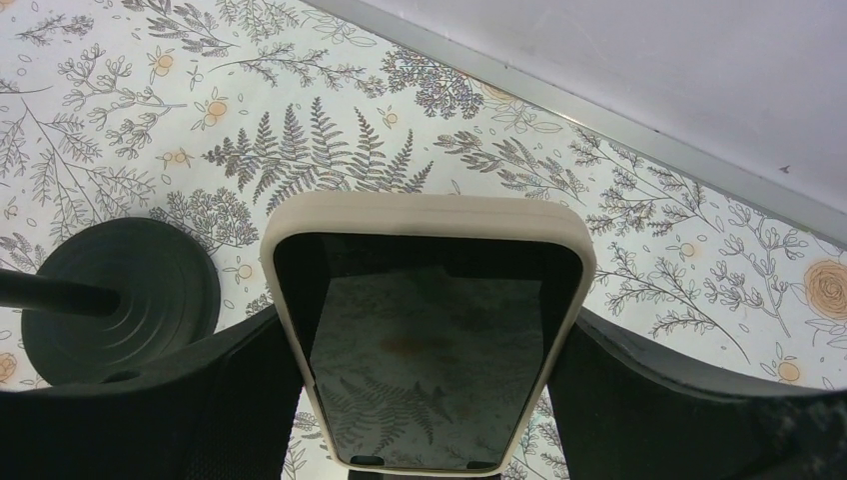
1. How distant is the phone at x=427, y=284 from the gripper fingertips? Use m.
Around 0.055 metres to the phone at x=427, y=284.
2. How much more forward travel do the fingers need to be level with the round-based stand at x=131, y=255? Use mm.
80 millimetres or so.
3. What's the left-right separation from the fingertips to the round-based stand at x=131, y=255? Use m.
Something like 0.180 metres to the left.
